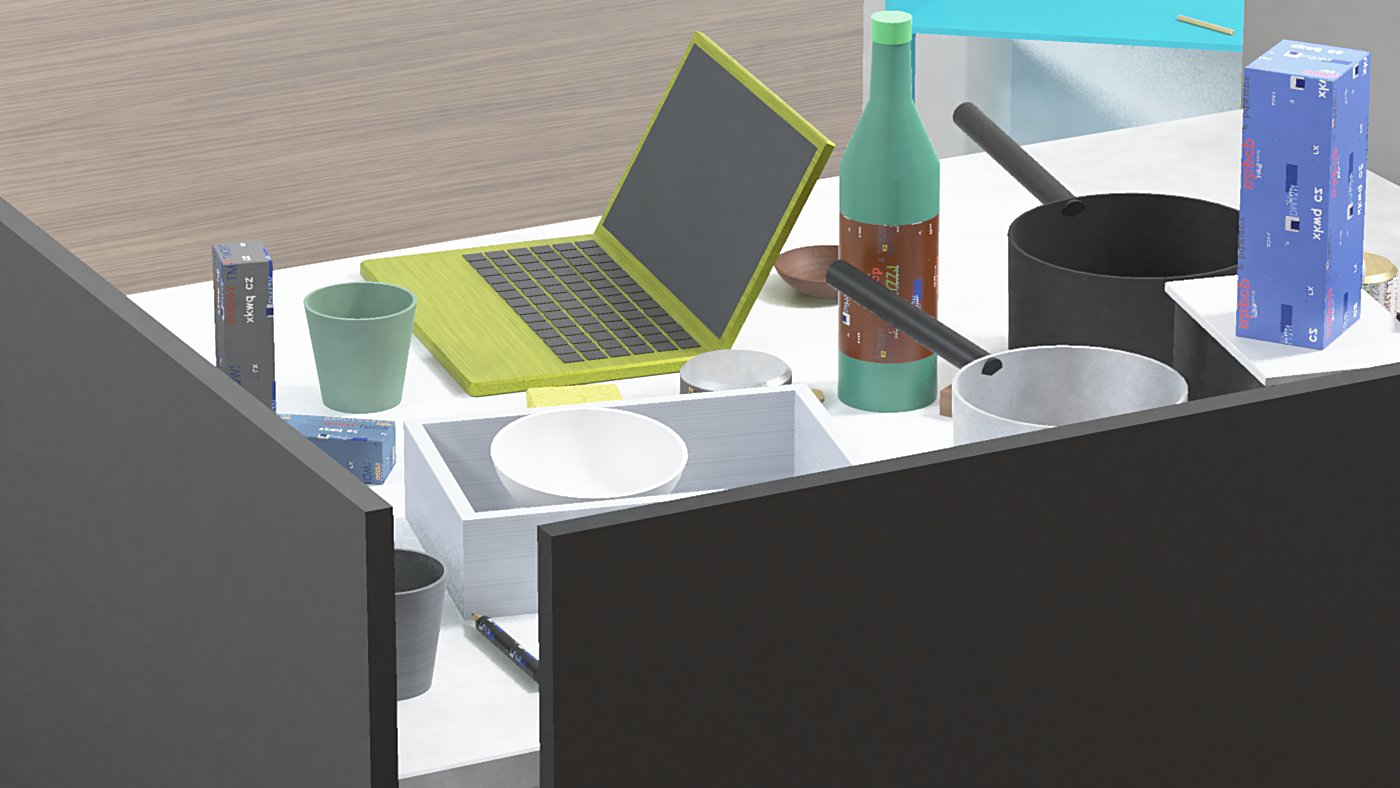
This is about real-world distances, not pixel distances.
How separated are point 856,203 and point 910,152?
0.056m

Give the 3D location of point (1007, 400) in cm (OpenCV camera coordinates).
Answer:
(22.5, 0.5, 451.8)

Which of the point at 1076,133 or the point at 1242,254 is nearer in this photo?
the point at 1242,254

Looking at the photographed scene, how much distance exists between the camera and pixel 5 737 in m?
4.655

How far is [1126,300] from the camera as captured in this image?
15.102 ft

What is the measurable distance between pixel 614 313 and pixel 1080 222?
0.371 metres

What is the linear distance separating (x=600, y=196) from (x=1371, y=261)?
3.197 metres

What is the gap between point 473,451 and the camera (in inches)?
174.89

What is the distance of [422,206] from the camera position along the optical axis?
7.706 m

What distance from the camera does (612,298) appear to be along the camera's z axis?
4856mm

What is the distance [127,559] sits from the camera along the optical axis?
4.353 metres

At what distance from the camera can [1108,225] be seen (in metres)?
4.786

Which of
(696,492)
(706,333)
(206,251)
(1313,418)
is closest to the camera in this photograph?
(1313,418)

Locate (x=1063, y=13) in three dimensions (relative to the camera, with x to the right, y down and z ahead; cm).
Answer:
(38.3, -40.1, 649.0)

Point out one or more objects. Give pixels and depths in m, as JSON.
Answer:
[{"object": "bottle", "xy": [889, 232], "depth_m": 4.604}, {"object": "laptop", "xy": [640, 256], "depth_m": 4.916}]

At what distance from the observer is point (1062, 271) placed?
15.146 ft

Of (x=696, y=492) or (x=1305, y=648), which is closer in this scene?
(x=1305, y=648)

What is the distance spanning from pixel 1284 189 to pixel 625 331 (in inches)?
25.75
